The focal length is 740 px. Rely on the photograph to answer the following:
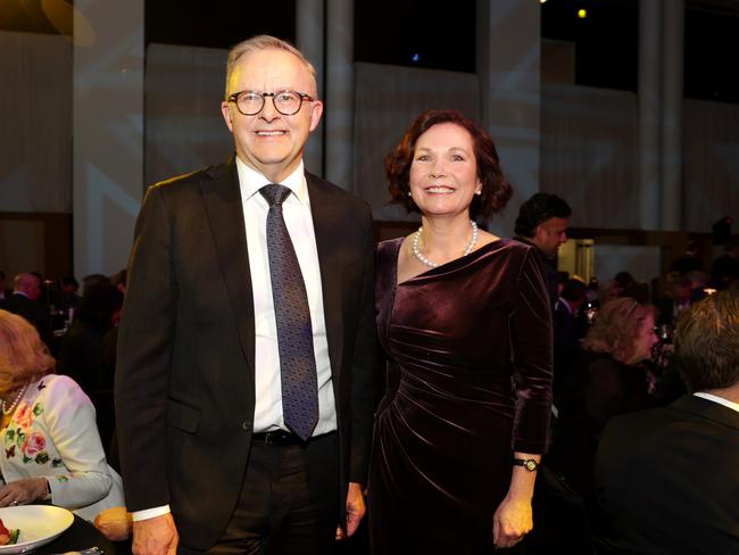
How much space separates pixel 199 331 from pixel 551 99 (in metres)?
11.3

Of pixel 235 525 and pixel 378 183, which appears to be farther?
pixel 378 183

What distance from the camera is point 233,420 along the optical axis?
1.39m

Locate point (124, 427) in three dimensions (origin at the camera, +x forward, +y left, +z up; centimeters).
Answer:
(135, 45, -27)

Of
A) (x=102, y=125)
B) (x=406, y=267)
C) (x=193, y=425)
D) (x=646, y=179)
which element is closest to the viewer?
(x=193, y=425)

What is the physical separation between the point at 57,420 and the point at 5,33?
8652 millimetres

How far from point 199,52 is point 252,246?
29.7 feet

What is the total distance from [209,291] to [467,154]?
81 cm

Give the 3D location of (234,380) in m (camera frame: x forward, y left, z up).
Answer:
(1.39, 0.25, -0.19)

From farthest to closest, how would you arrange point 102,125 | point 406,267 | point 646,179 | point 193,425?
point 646,179 > point 102,125 > point 406,267 > point 193,425

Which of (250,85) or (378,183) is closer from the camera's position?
(250,85)

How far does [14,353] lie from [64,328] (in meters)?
5.19

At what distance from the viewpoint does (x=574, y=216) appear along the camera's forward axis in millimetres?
12000

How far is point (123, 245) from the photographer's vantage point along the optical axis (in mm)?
9172

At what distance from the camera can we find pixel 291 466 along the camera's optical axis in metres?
1.47

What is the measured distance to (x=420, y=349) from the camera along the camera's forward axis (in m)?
1.84

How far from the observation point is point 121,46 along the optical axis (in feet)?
29.6

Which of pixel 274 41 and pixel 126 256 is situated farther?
pixel 126 256

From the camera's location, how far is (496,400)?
5.95 feet

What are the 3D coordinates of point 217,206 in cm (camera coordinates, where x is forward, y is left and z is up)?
(144, 30, 14)

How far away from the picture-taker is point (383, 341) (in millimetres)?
1932

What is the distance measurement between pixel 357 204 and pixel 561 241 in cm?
222

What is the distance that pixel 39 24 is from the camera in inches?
398
